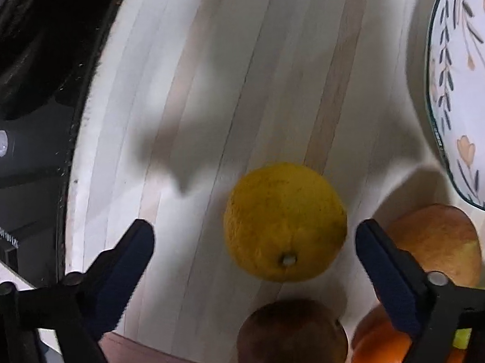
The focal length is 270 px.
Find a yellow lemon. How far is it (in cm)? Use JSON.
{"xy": [285, 216], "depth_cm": 10.2}
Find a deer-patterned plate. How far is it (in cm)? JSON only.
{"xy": [483, 116], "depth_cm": 13.7}
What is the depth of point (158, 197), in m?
0.15
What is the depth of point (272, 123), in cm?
14.6
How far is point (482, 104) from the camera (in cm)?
13.7
